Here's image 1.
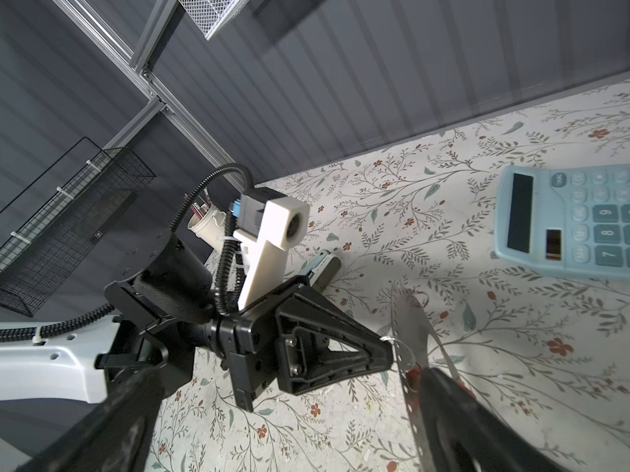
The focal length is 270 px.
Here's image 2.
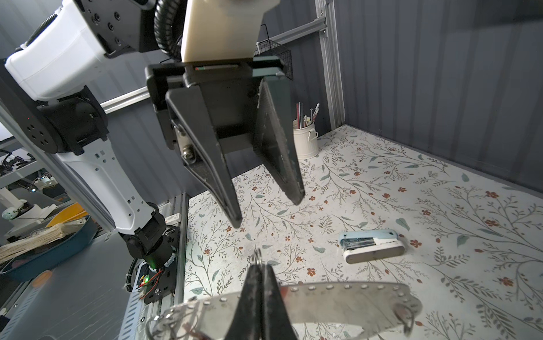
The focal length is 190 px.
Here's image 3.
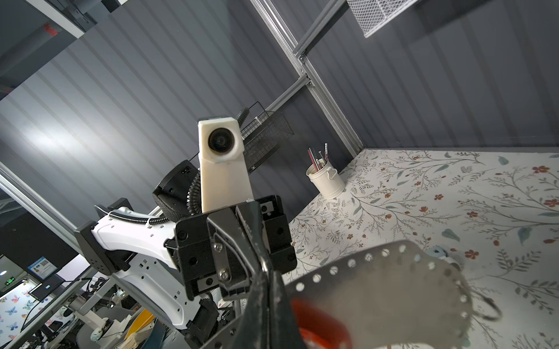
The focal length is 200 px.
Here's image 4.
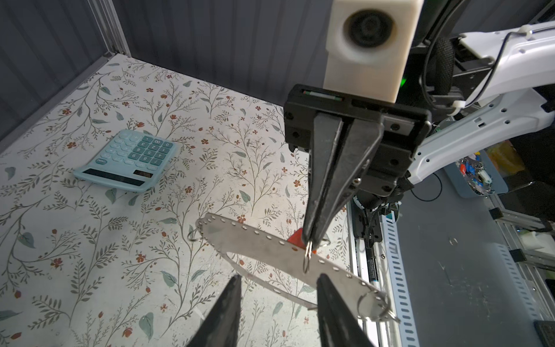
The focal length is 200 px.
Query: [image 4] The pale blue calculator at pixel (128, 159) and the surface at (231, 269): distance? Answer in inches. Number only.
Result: 11.3
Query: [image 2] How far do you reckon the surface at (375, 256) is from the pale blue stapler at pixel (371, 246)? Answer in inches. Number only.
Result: 0.7
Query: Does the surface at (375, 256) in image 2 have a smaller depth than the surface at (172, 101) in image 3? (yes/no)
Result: Yes
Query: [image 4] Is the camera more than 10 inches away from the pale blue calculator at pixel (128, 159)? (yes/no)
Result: Yes
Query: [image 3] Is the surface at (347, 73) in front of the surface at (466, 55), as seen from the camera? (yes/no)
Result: No
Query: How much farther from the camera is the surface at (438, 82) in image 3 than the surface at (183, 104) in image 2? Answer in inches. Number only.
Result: 13.8
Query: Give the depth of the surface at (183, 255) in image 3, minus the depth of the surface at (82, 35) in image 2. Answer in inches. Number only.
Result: -1.0
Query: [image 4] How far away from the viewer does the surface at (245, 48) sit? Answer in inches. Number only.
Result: 22.1
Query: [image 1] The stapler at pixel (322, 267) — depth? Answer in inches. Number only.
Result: 17.0
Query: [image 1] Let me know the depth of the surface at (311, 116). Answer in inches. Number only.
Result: 24.9
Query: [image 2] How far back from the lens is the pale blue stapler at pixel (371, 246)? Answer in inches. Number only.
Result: 14.6
